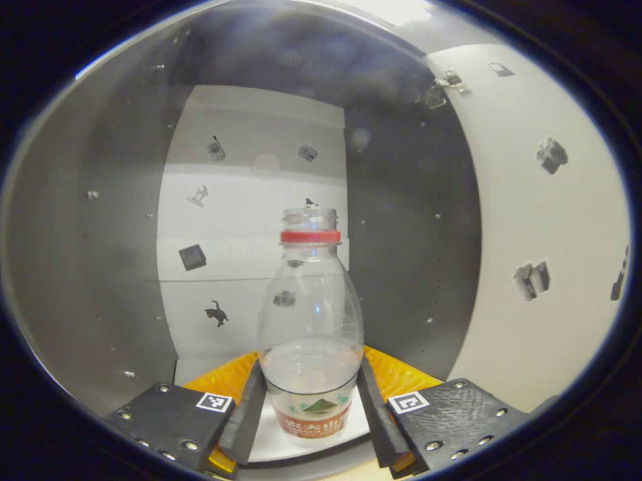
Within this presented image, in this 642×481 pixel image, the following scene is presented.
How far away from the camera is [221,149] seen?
325mm

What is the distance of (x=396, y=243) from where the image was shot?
0.33 metres

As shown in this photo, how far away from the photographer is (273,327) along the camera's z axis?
3.69 inches

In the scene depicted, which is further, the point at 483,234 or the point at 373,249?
the point at 373,249

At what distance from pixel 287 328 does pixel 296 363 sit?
0.072 ft

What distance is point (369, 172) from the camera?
0.39 m

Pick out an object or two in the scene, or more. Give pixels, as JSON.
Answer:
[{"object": "grey-walled cabinet", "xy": [85, 267]}]

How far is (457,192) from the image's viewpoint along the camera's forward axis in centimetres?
22.7

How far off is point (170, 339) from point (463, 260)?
1.542 ft

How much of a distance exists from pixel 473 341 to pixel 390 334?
166 millimetres

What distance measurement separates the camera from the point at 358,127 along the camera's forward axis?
407 mm

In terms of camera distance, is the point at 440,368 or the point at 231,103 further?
the point at 231,103

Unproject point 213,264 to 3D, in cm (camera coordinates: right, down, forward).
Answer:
(-17.8, 4.5, 32.2)

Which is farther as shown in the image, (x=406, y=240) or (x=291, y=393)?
(x=406, y=240)

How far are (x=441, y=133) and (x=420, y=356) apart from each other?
0.38m

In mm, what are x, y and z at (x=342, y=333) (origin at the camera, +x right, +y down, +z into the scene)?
(11, 51, 93)

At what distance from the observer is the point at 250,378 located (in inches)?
3.59

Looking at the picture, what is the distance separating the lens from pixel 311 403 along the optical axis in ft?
0.28
